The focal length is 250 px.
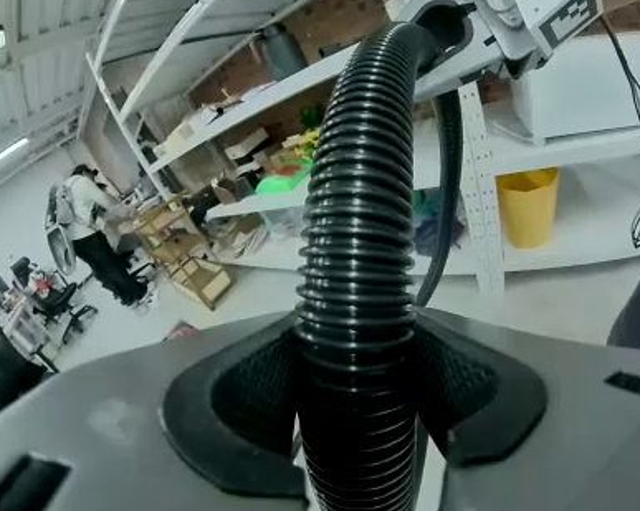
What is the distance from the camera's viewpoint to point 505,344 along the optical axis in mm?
70

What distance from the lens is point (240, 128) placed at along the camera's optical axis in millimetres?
1743

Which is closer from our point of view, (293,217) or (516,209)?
(516,209)

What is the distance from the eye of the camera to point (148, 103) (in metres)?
1.395

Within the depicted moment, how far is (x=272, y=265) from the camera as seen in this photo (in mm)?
1592

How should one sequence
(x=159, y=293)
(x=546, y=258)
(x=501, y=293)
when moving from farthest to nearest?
(x=159, y=293), (x=501, y=293), (x=546, y=258)

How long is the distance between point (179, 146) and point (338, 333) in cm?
147.2

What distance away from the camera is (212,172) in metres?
2.336

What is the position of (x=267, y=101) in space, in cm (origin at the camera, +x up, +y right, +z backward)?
(50.6, -19.4, -73.5)

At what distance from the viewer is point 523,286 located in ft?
2.797

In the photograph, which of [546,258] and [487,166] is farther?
[546,258]

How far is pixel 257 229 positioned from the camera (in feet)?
6.189

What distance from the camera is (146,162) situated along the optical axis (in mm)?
1579

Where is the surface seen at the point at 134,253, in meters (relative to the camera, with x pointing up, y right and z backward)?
(-0.083, -2.231, -2.781)

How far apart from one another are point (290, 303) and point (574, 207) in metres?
1.513

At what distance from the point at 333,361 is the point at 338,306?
21 mm

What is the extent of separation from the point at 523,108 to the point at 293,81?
71.7cm

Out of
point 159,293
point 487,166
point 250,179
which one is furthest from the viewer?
point 159,293

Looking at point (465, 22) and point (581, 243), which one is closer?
point (465, 22)

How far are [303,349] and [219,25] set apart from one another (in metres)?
1.375

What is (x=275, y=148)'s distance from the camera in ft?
5.026

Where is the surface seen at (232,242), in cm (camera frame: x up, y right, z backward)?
(8.2, -64.5, -184.1)

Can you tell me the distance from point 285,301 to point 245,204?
0.628 meters
